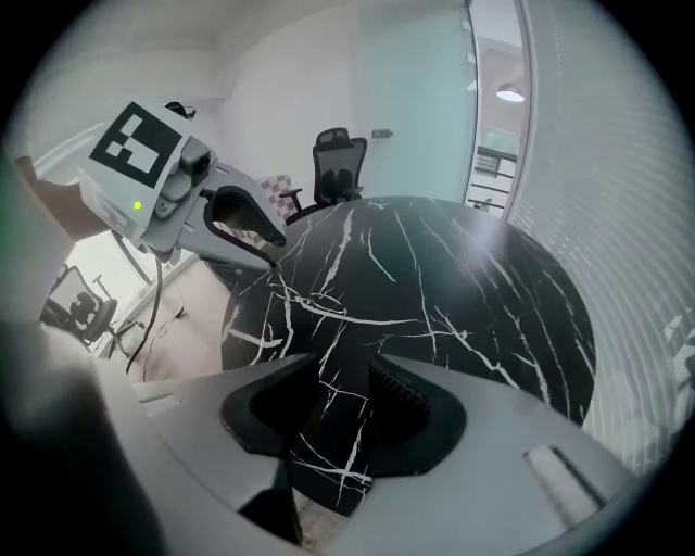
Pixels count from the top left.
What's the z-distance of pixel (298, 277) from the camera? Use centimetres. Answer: That's 30.7cm.
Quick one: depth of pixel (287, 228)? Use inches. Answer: About 19.1in from the camera.
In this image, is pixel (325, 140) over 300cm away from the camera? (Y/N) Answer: N.
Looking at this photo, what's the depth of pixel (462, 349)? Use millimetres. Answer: Roughly 173mm from the viewpoint.
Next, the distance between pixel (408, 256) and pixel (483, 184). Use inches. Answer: I'd say 78.2in.
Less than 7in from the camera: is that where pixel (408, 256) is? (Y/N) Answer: N.
